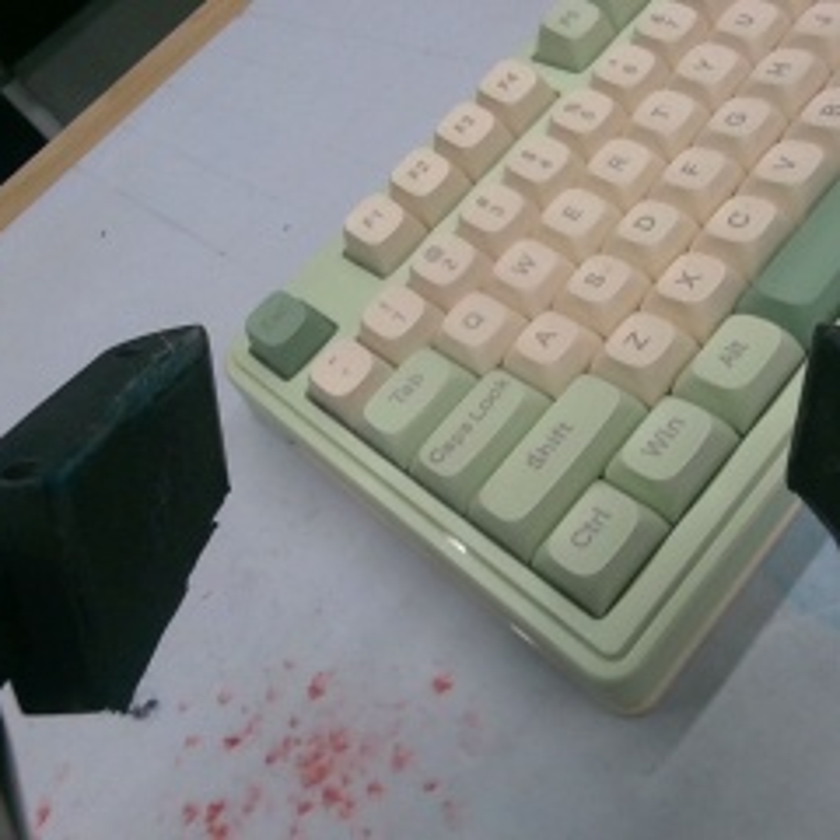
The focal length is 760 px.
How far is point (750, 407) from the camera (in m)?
0.151
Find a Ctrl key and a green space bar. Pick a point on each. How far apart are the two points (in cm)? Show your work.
Ctrl key: pixel (596, 551), depth ≈ 14.3 cm
Green space bar: pixel (820, 267), depth ≈ 15.8 cm
Gap across the image ≈ 7.5 cm
Depth gap = 15.8 − 14.3 = 1.5 cm
Total distance = √(gap across the image² + depth gap²) = √(7.5² + 1.5²) = 7.6 cm
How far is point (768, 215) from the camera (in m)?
0.168
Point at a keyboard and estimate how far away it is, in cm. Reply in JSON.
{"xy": [740, 169], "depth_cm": 18.1}
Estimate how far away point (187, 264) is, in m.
0.297
